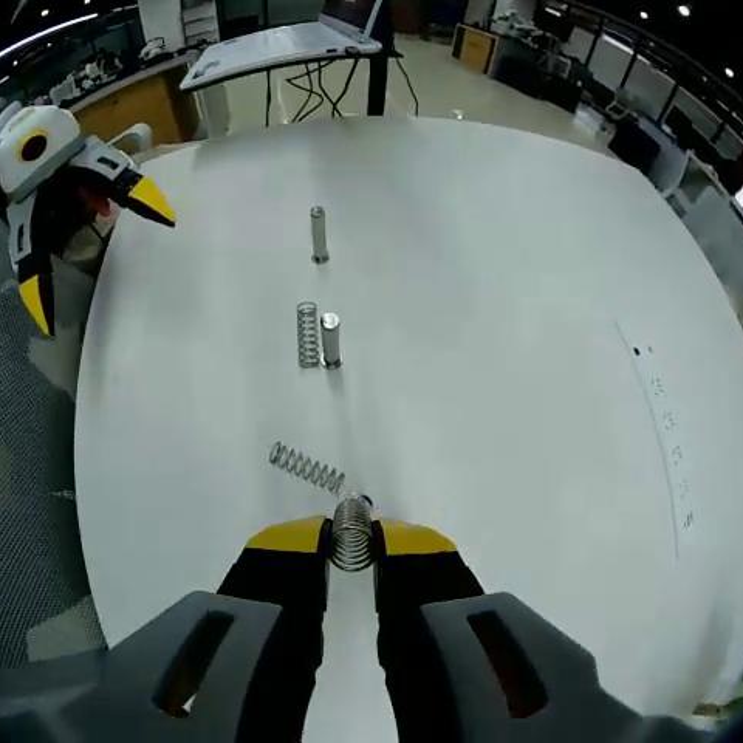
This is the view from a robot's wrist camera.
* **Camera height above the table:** 0.23 m
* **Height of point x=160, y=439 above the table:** 0.00 m
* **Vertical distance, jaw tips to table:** 0.09 m
